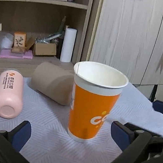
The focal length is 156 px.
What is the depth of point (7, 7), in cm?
77.7
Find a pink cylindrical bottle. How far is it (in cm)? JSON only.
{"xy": [8, 94], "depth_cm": 27.6}
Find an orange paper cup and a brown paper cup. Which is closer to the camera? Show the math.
Orange paper cup: at (93, 102), depth ≈ 22.9 cm
Brown paper cup: at (53, 85), depth ≈ 34.9 cm
Depths: 22.9 < 34.9
Closer to the camera: orange paper cup
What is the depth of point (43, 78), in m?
0.358
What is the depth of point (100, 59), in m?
0.738
